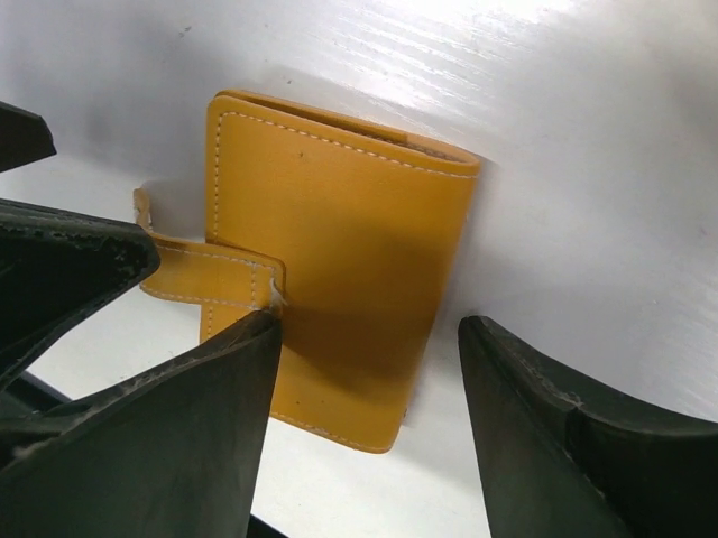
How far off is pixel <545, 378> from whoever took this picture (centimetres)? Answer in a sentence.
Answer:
From the viewpoint of this photo, pixel <545, 378> is 9.1 centimetres away.
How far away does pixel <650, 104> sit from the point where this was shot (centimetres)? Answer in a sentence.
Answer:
Pixel <650, 104> lies at roughly 11.1 centimetres from the camera.
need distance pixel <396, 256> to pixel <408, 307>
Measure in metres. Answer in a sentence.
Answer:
The estimated distance from pixel <408, 307> to pixel <396, 256> is 0.016 metres.
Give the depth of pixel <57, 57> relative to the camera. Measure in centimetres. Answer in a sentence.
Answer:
Seen from the camera, pixel <57, 57> lies at a depth of 16.7 centimetres.
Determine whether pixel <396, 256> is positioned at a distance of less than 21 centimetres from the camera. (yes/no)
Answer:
Yes
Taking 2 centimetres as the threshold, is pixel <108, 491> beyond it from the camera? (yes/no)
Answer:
Yes
